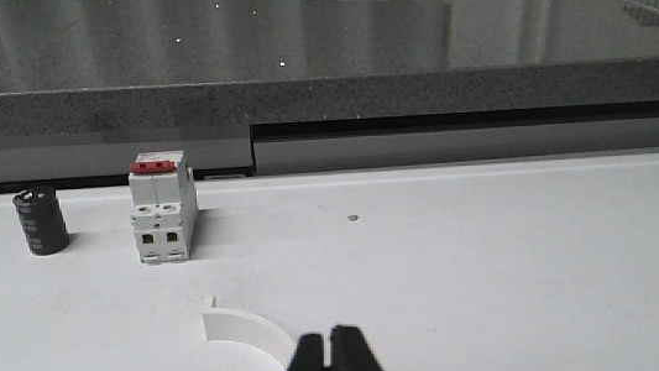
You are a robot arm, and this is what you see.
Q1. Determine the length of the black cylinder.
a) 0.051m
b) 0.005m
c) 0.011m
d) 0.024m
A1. a

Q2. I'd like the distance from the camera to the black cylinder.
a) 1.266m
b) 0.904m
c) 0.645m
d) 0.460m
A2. d

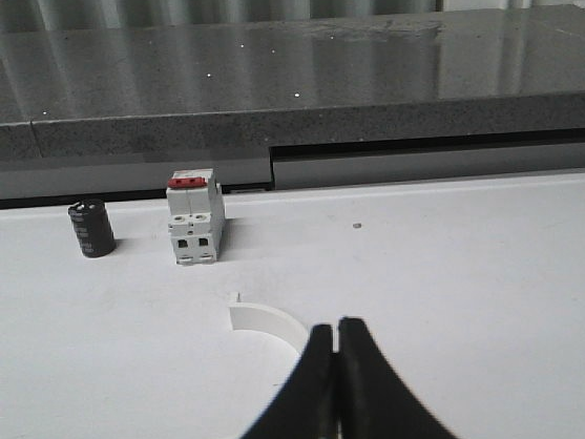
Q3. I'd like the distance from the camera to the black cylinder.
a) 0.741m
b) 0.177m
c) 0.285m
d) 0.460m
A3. d

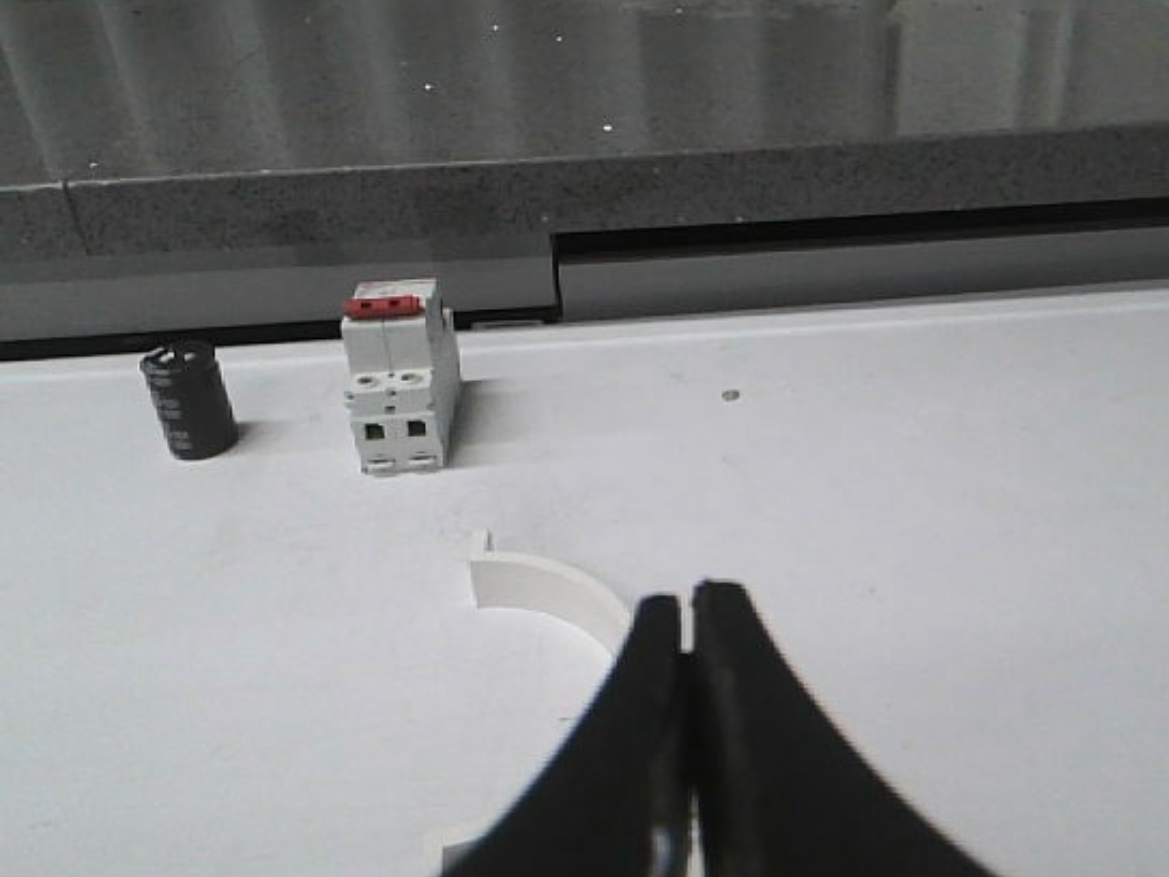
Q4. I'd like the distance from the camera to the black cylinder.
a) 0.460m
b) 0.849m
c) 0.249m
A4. a

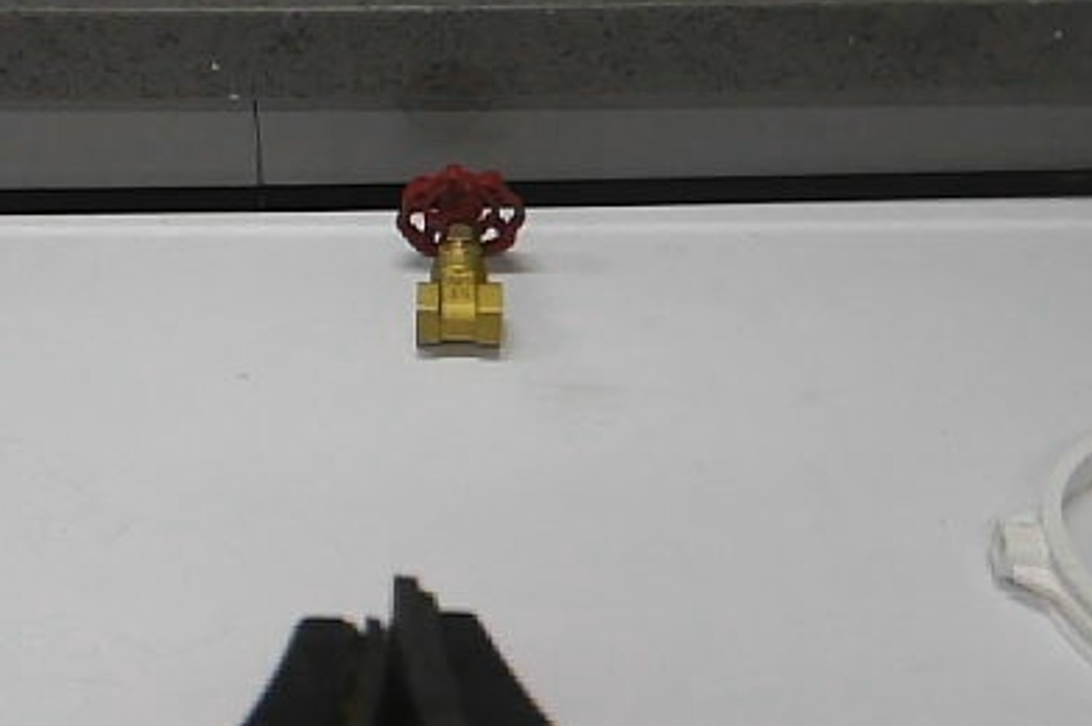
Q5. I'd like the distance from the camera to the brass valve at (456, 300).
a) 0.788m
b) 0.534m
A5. b

